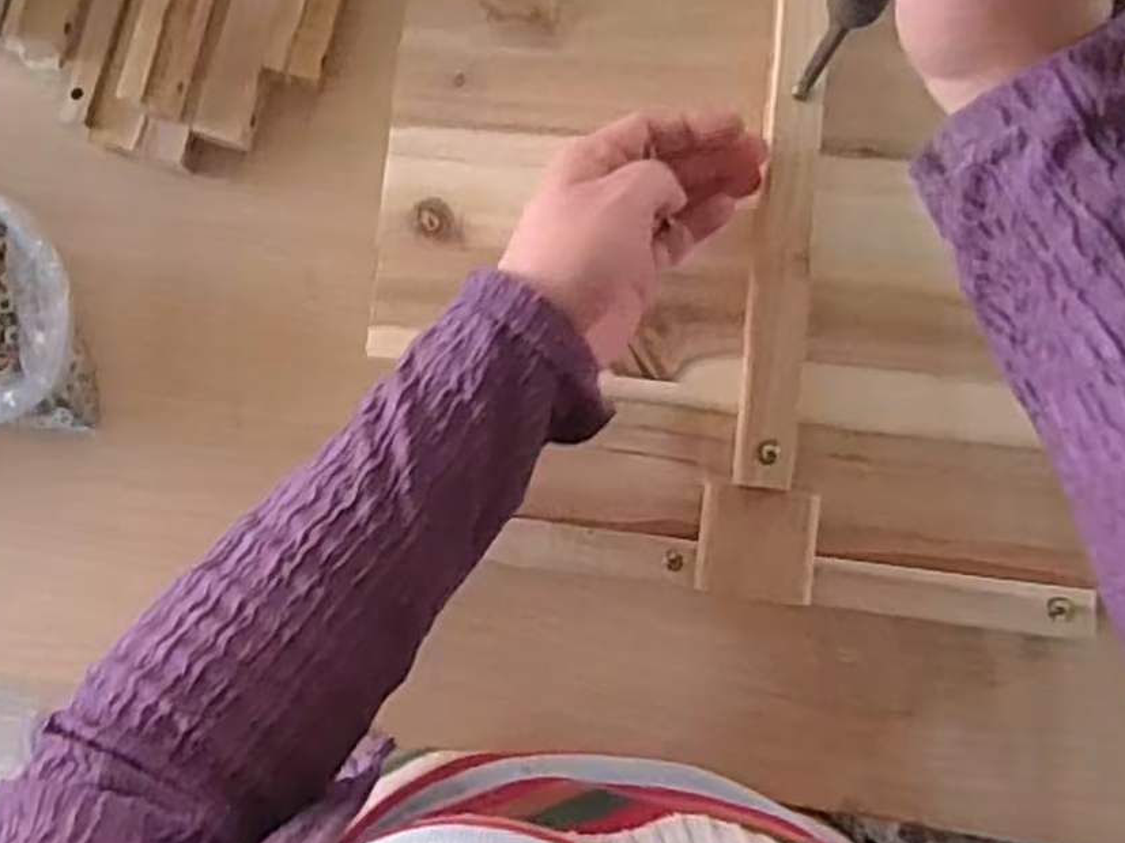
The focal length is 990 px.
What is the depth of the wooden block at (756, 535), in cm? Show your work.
Edge pixels: (698, 534), (816, 550)
Physical size ~ 5.1 cm
Size in pixels = sqrt((816 - 698)**2 + (550 - 534)**2) = 119 px
Distance from the camera = focal length * physical size / size in pixels = 990 * 5.1 / 119 = 42.4 cm
